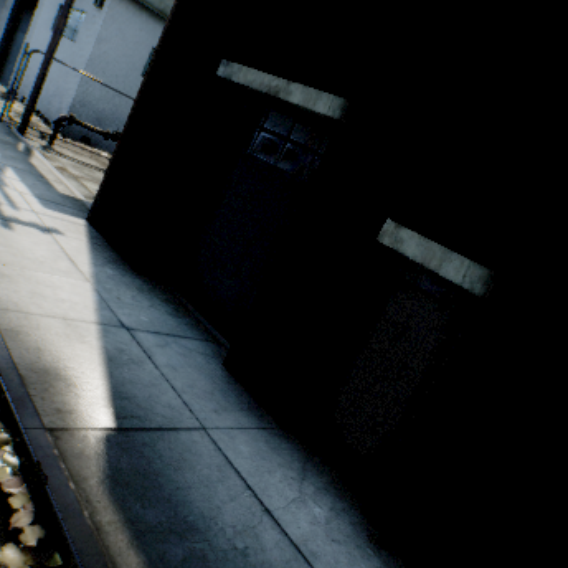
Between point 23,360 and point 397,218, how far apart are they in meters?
3.42

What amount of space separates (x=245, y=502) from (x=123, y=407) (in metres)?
1.33

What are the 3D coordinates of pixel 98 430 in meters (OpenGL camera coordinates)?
(-1.36, -1.10, -4.07)

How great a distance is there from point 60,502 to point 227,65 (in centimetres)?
601

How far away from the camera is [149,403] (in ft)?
15.6

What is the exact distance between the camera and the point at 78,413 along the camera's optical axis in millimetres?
4171

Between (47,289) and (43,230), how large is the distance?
7.57 feet

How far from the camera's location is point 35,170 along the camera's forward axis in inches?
459

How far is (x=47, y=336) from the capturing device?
5.13 meters

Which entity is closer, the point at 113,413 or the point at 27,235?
the point at 113,413

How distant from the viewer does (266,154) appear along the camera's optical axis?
23.9ft

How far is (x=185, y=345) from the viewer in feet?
20.8

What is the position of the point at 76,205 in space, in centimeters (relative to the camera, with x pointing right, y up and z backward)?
(-380, 143, -1046)

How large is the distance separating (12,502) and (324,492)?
94.4 inches

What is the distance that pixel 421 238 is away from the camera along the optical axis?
4588mm

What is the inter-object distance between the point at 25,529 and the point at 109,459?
711 millimetres

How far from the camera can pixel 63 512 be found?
3175 mm

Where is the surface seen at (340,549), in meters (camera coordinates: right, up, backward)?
(0.45, -2.02, -3.90)

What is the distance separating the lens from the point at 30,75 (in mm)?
21669
